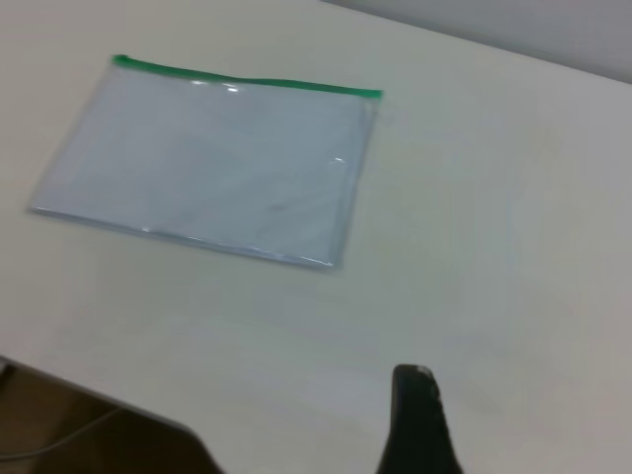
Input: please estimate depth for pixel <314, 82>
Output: About 68.6 centimetres.
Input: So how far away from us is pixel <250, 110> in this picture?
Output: About 66.2 centimetres.
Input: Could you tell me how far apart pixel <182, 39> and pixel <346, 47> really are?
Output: About 19.4 centimetres.
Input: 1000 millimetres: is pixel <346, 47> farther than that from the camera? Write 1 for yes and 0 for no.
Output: 0
